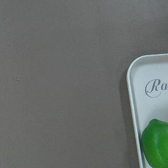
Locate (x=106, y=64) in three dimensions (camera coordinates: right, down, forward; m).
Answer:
(0.033, -0.028, 0.379)

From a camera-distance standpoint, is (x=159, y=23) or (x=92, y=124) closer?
(x=92, y=124)

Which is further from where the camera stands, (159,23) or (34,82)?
(159,23)

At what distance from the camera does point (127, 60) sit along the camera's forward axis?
1.272ft

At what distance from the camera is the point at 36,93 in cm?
35.1

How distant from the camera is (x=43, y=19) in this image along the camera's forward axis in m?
0.372

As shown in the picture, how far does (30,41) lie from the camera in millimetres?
362

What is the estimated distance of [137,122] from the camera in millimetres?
371

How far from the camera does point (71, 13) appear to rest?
38.3 cm

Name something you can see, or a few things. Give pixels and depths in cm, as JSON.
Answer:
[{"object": "lime", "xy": [162, 147], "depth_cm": 32.7}]

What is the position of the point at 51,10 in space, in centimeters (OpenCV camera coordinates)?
(-4.9, -11.0, 37.7)

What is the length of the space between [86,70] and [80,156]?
0.123 meters

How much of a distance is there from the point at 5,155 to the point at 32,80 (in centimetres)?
11.0

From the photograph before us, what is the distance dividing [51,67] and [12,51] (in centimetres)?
6.1

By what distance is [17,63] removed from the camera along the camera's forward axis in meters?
0.352

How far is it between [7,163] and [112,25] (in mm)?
253

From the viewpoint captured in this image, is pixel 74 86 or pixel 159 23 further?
pixel 159 23

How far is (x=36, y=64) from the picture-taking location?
35.8 centimetres
